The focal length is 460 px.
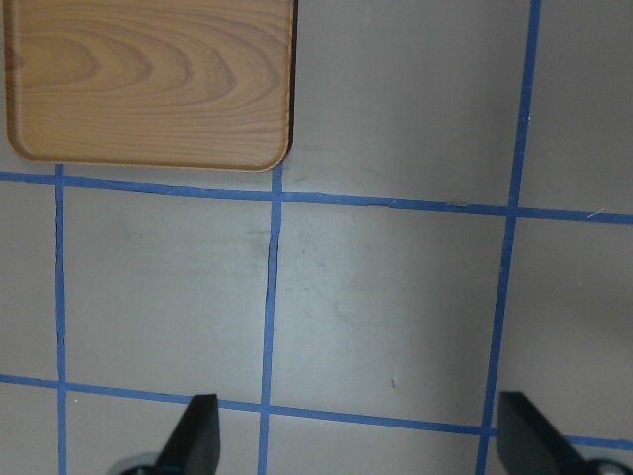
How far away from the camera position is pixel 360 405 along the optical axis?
0.502m

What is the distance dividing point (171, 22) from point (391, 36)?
0.223 metres

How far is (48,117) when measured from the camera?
0.490 m

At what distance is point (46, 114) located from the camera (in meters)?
0.490

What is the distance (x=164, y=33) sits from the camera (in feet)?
1.533

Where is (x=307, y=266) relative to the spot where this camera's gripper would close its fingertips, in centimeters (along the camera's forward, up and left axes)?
(32.7, 2.6, 2.7)

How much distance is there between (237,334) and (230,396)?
73 mm

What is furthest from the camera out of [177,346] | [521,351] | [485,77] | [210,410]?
[177,346]

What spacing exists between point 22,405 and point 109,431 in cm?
11.1

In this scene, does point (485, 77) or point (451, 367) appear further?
point (451, 367)

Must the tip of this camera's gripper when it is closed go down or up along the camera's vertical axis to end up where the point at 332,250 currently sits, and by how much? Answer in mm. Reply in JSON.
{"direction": "up", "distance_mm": 43}

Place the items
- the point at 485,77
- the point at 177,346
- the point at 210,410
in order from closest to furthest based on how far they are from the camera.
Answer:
1. the point at 210,410
2. the point at 485,77
3. the point at 177,346

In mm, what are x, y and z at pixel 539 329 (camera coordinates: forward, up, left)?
(473, -96, -226)

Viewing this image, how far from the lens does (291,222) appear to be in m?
0.483

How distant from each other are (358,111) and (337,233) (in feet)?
0.412

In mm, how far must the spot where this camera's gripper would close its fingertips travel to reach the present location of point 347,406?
366

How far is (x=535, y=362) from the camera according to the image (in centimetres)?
47.8

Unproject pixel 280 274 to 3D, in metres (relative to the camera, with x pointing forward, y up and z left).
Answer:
(0.491, -0.041, 0.044)

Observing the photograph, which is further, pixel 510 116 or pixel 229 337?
pixel 229 337

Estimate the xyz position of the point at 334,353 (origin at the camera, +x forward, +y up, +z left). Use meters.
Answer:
(0.497, -0.127, -0.015)

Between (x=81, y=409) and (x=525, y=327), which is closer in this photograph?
(x=525, y=327)

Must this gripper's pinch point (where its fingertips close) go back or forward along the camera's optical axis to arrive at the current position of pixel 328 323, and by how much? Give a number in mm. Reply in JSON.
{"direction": "forward", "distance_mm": 333}

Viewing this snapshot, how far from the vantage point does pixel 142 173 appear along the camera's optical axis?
0.490 m

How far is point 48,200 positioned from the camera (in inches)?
19.88

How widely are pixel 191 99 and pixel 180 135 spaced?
0.126 ft

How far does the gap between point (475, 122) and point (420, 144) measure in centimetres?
5.7

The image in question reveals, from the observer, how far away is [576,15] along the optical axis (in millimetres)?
432
